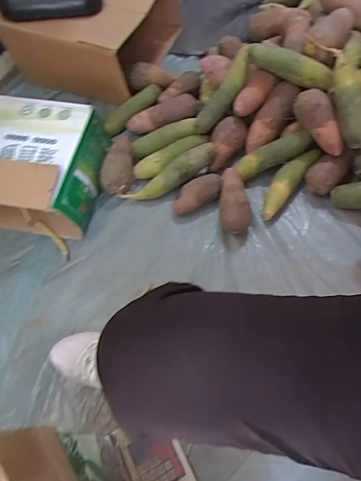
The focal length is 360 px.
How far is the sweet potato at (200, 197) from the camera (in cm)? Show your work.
Endpoints: (172, 208), (221, 179)
Physical size ≈ 12.5 cm
Apparent size = √((221 − 172)² + (208 − 179)²) = 57 px
Depth = focal length × physical size ÷ apparent size = 360 × 12.5 ÷ 57 = 78.9 cm
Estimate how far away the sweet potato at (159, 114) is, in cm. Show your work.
Endpoints: (126, 126), (199, 101)
Physical size ≈ 19.0 cm
Apparent size = √((199 − 126)² + (126 − 101)²) = 77 px
Depth = focal length × physical size ÷ apparent size = 360 × 19.0 ÷ 77 = 88.8 cm
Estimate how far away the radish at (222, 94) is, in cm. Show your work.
Endpoints: (250, 46), (196, 131)
Physical size ≈ 23.7 cm
Apparent size = √((250 − 196)² + (131 − 46)²) = 101 px
Depth = focal length × physical size ÷ apparent size = 360 × 23.7 ÷ 101 = 84.5 cm
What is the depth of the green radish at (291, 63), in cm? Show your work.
Endpoints: (249, 49), (333, 83)
Physical size ≈ 19.8 cm
Apparent size = √((333 − 249)² + (83 − 49)²) = 91 px
Depth = focal length × physical size ÷ apparent size = 360 × 19.8 ÷ 91 = 78.3 cm
